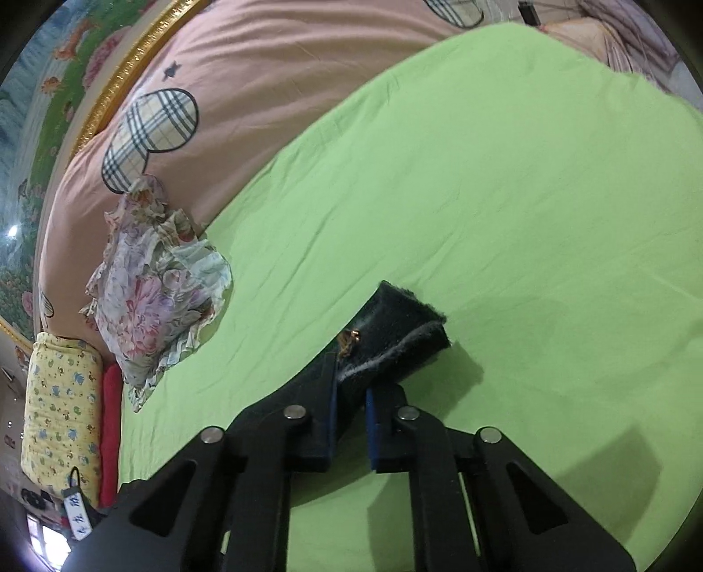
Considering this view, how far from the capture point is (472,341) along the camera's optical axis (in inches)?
5.05

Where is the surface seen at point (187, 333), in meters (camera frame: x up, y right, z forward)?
(-0.069, -0.260, 0.375)

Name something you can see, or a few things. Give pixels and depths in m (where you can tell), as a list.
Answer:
- yellow patterned bolster (61, 417)
- red cushion (112, 427)
- pink quilt (273, 88): 0.302 m

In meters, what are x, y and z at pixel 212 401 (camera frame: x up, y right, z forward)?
(-0.134, -0.165, 0.277)

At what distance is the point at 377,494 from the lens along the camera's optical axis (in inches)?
4.60

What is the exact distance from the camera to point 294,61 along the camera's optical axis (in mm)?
283

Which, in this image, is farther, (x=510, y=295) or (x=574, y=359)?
(x=510, y=295)

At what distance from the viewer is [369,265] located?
0.653ft

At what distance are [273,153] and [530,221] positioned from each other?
0.359 metres

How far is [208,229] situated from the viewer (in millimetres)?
400

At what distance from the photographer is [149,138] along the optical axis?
0.292m

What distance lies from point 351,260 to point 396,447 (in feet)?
0.533

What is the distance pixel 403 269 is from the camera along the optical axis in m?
0.177

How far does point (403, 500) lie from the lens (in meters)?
0.108

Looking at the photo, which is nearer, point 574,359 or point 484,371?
point 574,359

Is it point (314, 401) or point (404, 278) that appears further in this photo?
point (404, 278)

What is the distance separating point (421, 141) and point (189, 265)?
359mm

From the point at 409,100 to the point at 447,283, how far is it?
0.246 m
